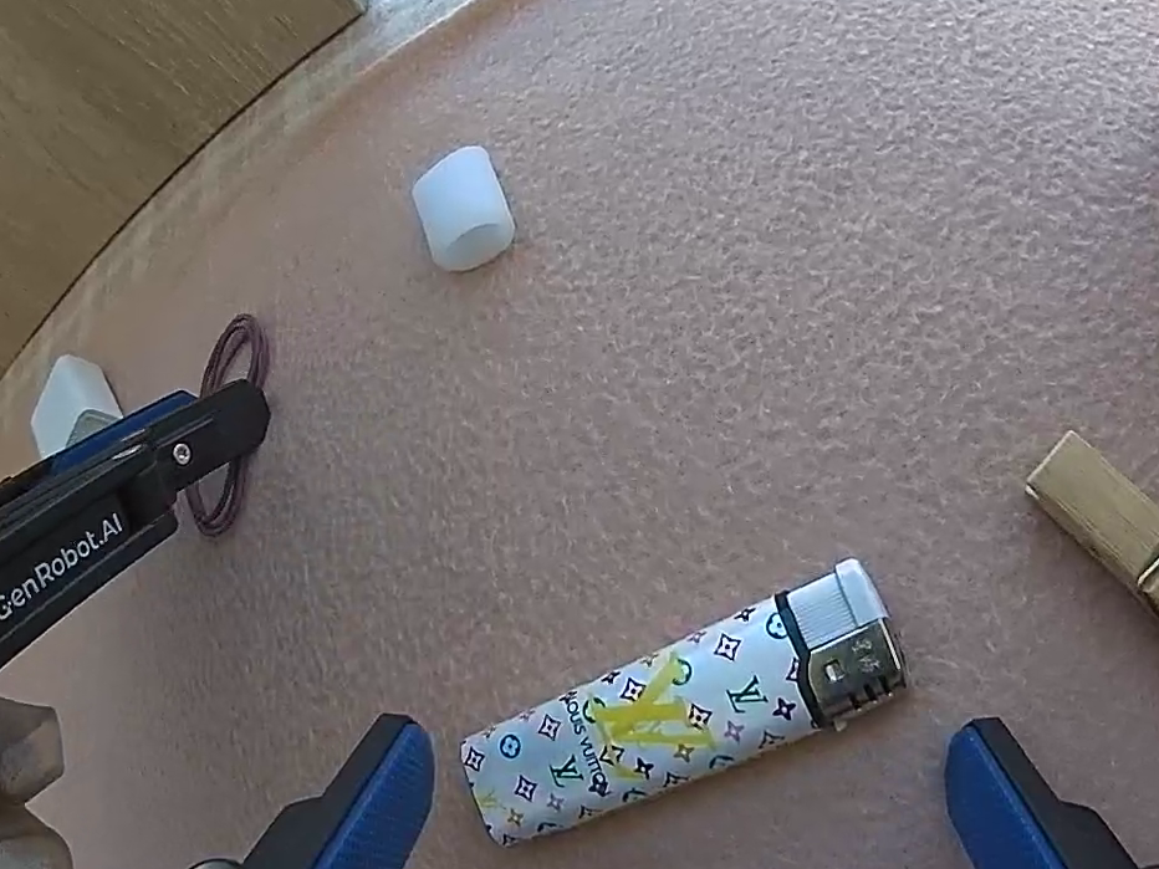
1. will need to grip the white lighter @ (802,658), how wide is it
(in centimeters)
2.2 centimeters
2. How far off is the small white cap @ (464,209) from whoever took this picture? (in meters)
0.162 meters
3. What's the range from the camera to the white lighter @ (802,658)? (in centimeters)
11.9 centimeters
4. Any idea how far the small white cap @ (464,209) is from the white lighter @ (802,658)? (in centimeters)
12.4 centimeters
